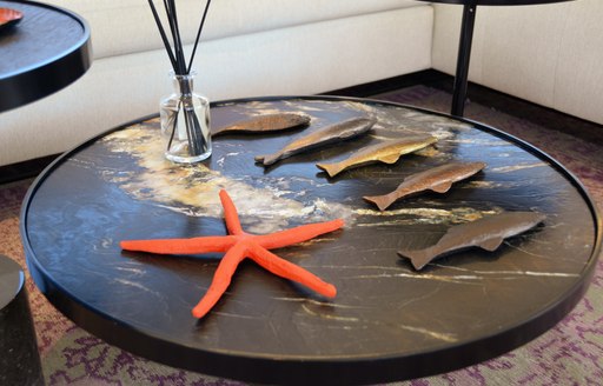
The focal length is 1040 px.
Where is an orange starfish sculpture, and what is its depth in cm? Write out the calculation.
Position in the image: (243, 251)
Endpoints: (120, 244), (339, 227)
Apparent span = sqrt((339 - 120)^2 + (244 - 227)^2) = 220 px
Physical span ≈ 26.8 cm
Distance = focal length * physical span / apparent span = 1040 * 26.8 / 220 = 126.7 cm
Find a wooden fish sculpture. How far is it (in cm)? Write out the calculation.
Position in the image: (476, 235)
Endpoints: (402, 257), (543, 214)
Apparent span = sqrt((543 - 402)^2 + (257 - 214)^2) = 147 px
Physical span ≈ 18.3 cm
Distance = focal length * physical span / apparent span = 1040 * 18.3 / 147 = 129.5 cm
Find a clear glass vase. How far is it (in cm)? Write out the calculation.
Position in the image: (185, 122)
Endpoints: (180, 75), (190, 162)
Apparent span = sqrt((190 - 180)^2 + (162 - 75)^2) = 88 px
Physical span ≈ 13.1 cm
Distance = focal length * physical span / apparent span = 1040 * 13.1 / 88 = 154.8 cm
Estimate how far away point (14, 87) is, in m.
1.195
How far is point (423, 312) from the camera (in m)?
1.176
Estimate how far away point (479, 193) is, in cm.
143.7
